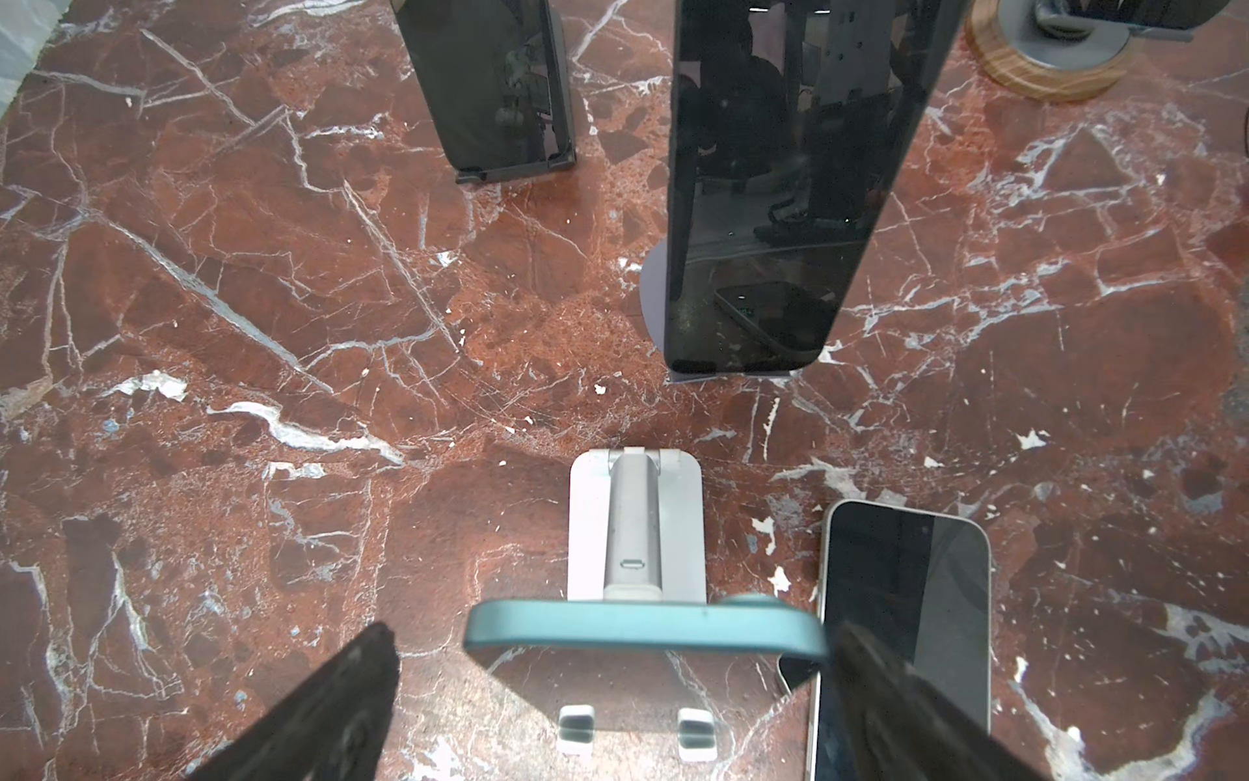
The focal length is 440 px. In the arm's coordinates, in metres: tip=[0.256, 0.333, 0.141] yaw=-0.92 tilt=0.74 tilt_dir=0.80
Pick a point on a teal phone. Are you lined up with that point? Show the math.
Teal phone: at (643, 625)
Going straight down, the gripper lands at: (603, 645)
Gap right in the picture ~ 0.010 m
Gap up in the picture ~ 0.007 m
Picture right, in the arm's axes = (cos(yaw), sin(yaw)) = (cos(-0.92), sin(-0.92)) = (0.606, -0.796)
Picture up, in the arm's axes = (-sin(yaw), cos(yaw)) = (0.796, 0.606)
Move = gap right * picture right + gap up * picture up = 0.010 * (0.606, -0.796) + 0.007 * (0.796, 0.606) = (0.012, -0.004) m
Target = tip + move = (0.256, 0.333) + (0.012, -0.004) = (0.268, 0.329) m
Length of the move = sqrt(0.012**2 + (-0.004)**2) = 0.013 m
Lined up (within 0.02 m)? 0.013 < 0.02, so yes
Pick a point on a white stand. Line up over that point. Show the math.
White stand: at (635, 528)
Going straight down, the gripper lands at: (603, 645)
Gap right in the picture ~ 0.002 m
Gap up in the picture ~ 0.021 m
Picture right, in the arm's axes = (cos(yaw), sin(yaw)) = (cos(-0.92), sin(-0.92)) = (0.606, -0.796)
Picture up, in the arm's axes = (-sin(yaw), cos(yaw)) = (0.796, 0.606)
Move = gap right * picture right + gap up * picture up = 0.002 * (0.606, -0.796) + 0.021 * (0.796, 0.606) = (0.018, 0.011) m
Target = tip + move = (0.256, 0.333) + (0.018, 0.011) = (0.274, 0.344) m
Length of the move = sqrt(0.018**2 + 0.011**2) = 0.021 m
Already lined up (within 0.02 m)? 0.021 >= 0.02, so no
